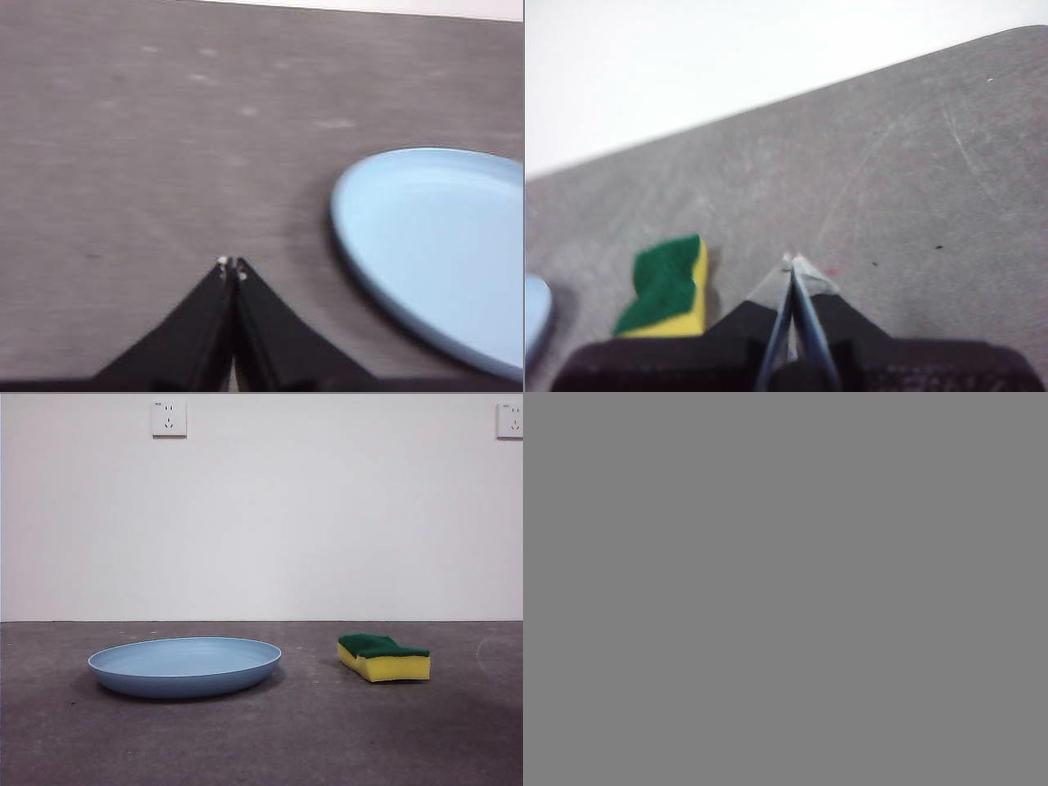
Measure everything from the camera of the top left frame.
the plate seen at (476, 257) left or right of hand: right
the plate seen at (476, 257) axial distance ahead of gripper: 7.2 in
